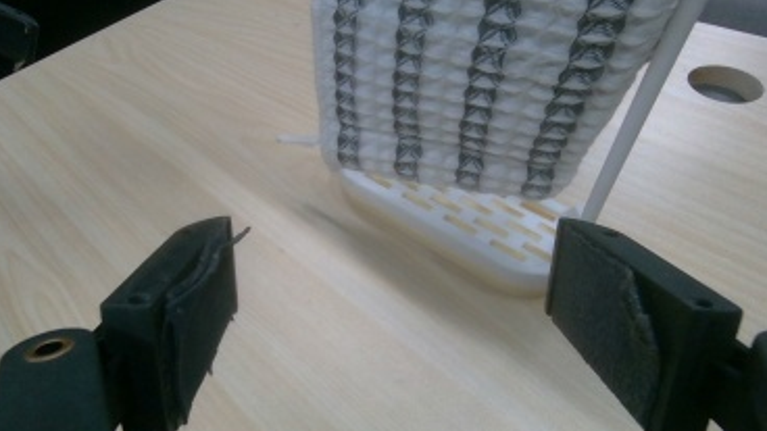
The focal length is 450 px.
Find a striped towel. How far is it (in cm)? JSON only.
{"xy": [484, 55], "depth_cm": 17.9}
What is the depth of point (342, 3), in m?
0.201
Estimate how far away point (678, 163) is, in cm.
30.2
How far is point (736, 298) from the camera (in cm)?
23.9
